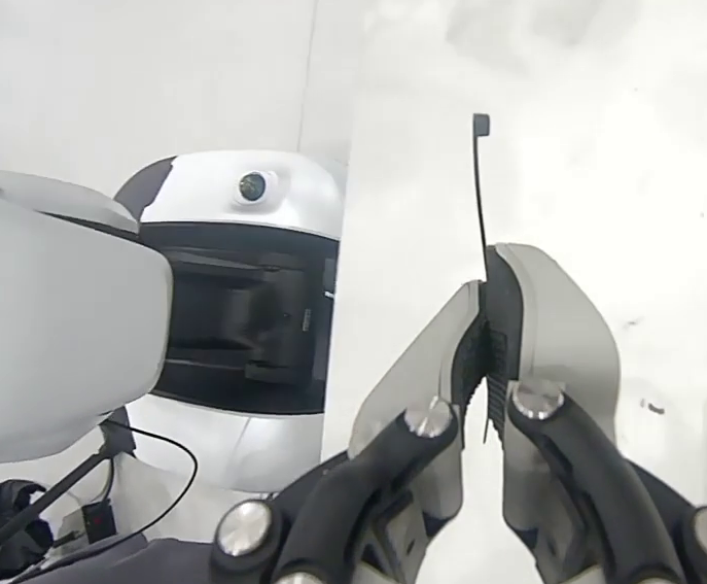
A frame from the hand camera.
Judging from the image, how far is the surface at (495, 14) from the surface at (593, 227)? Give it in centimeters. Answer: 15.0
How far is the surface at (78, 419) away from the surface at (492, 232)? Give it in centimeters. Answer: 38.8
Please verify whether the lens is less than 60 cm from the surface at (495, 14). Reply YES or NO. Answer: YES
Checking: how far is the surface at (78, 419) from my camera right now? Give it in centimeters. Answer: 46.4
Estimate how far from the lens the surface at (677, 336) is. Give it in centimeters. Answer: 20.8
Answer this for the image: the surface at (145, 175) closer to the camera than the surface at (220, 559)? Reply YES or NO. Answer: NO
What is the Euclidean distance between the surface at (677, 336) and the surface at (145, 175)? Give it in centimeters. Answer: 110.7
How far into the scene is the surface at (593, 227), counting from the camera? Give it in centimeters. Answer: 23.8
